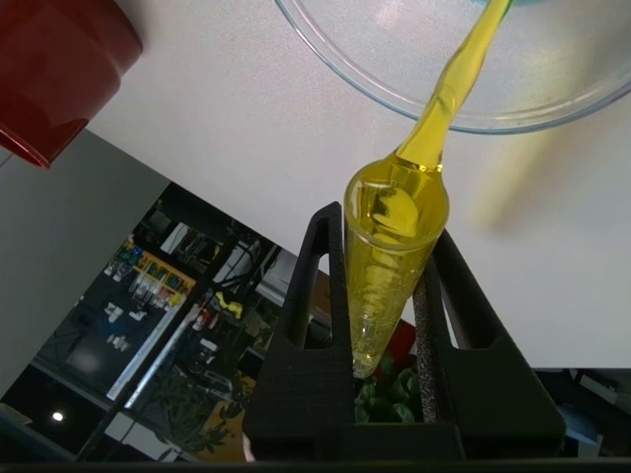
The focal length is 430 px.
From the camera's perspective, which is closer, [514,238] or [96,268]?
[514,238]

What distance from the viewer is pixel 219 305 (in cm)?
208.5

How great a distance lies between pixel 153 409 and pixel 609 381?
2.970 m

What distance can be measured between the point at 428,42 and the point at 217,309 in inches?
82.46

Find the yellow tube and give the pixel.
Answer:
[394,263]

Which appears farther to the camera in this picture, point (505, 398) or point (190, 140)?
point (190, 140)

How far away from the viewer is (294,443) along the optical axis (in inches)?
2.72

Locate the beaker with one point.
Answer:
(384, 92)

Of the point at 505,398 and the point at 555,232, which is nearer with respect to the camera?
the point at 505,398

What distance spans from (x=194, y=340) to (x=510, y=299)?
258.4 centimetres

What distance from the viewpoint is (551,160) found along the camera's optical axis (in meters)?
0.156

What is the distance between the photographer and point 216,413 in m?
3.163

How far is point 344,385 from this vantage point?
0.250 feet

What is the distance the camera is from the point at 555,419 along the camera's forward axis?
2.59 inches

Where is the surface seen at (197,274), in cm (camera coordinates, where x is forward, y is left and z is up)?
(215.1, 58.2, -18.8)

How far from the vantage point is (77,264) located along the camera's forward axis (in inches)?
30.98

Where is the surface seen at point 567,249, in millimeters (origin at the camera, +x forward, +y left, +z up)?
(197, -122, -6)

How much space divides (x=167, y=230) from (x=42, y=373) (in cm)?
237.4

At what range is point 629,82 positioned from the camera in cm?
7.4
